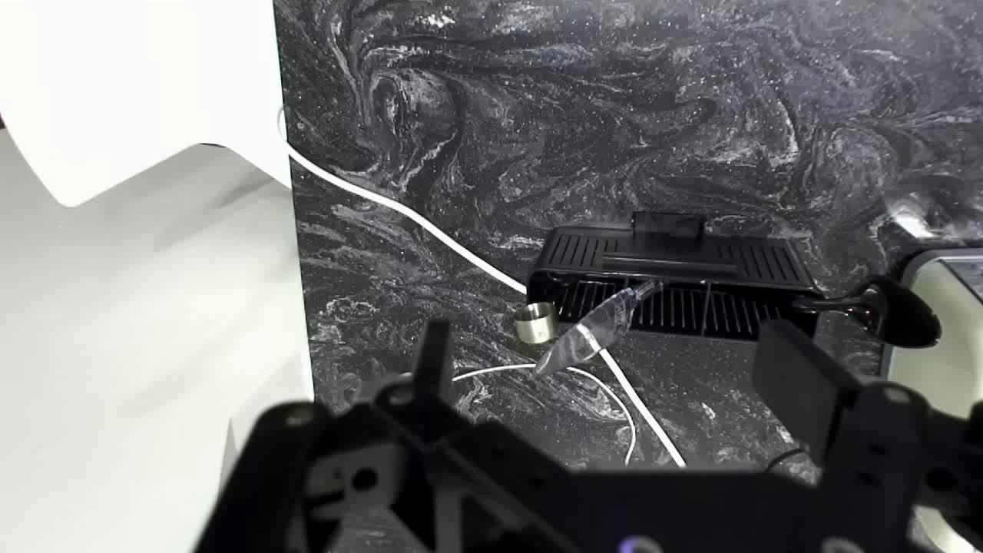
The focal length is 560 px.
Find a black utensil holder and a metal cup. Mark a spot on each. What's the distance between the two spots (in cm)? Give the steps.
Black utensil holder: pixel (675, 254), depth ≈ 54.1 cm
Metal cup: pixel (536, 322), depth ≈ 49.6 cm
Offset across the image ≈ 15.0 cm
Depth offset = 54.1 - 49.6 = 4.5 cm
Distance = √(offset across the image² + depth offset²) = √(15.0² + 4.5²) = 15.7 cm
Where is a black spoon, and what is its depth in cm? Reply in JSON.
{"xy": [906, 313], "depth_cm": 43.1}
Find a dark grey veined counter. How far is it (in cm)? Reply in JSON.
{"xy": [537, 115], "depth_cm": 58.4}
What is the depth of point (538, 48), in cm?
55.7
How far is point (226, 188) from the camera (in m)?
1.10
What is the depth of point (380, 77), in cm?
60.4
